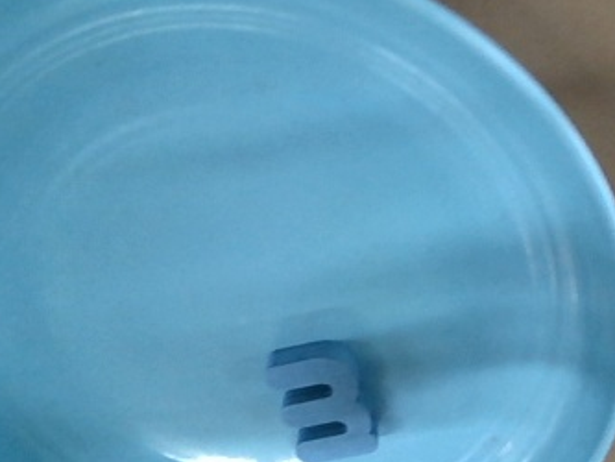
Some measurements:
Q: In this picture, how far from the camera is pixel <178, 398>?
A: About 8.1 inches
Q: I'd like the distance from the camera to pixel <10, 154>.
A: About 6.9 inches
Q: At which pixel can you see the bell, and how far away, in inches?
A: I don't see the bell anywhere in the frame.
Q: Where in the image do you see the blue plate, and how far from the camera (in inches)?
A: <10, 200>, 7.2 inches
